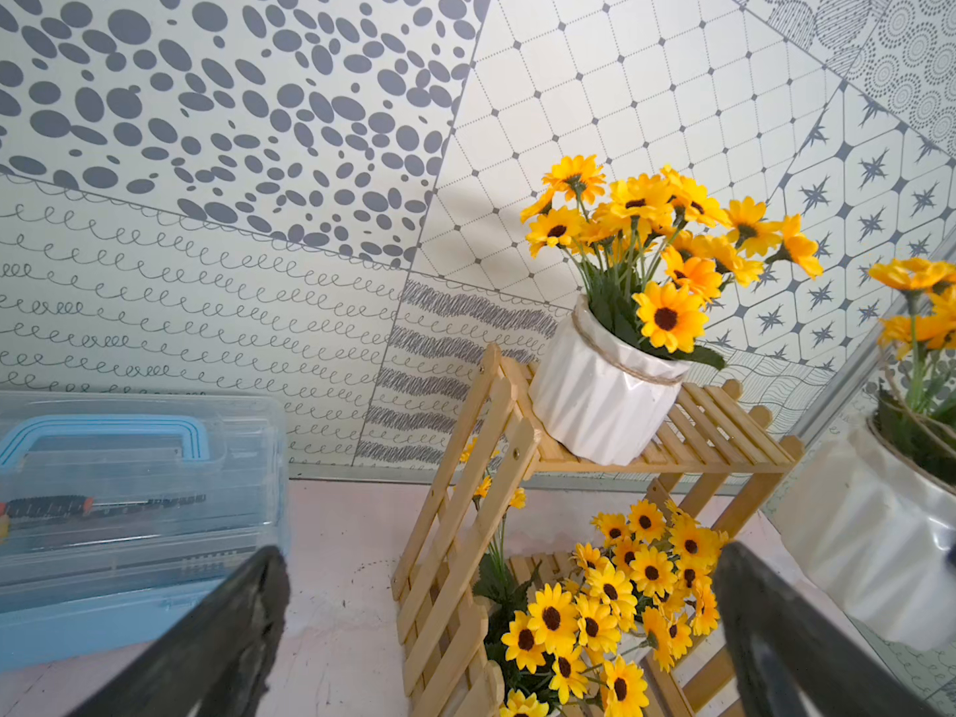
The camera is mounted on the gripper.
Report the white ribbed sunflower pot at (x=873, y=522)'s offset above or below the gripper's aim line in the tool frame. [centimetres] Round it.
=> It's 10 cm down in the gripper's frame.
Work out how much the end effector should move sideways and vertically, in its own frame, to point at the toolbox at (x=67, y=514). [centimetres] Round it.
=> It's 32 cm to the left and 18 cm down in the gripper's frame.
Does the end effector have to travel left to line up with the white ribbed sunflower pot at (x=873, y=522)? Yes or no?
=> No.
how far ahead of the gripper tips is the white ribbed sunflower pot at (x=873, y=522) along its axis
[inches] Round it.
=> The white ribbed sunflower pot at (x=873, y=522): 4 in.
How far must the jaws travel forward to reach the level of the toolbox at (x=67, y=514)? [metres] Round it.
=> About 0.17 m.
